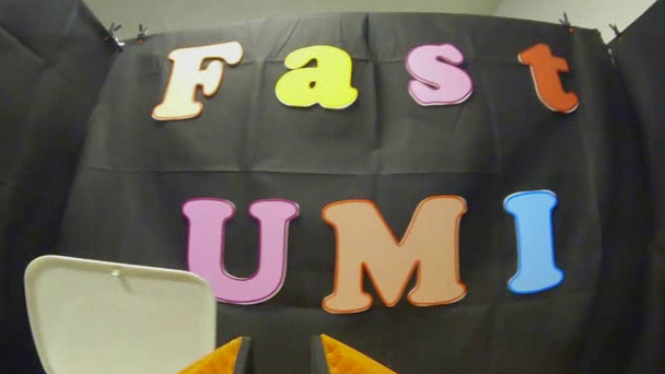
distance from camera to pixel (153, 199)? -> Approximately 83.8 centimeters.
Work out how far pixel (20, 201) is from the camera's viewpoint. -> Roughly 59.2 centimeters.
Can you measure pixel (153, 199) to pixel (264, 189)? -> 30.9 centimeters or so.
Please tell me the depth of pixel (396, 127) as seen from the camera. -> Looks like 86.0 centimeters.
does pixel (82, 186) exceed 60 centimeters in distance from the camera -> yes
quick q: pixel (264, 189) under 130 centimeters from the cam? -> yes
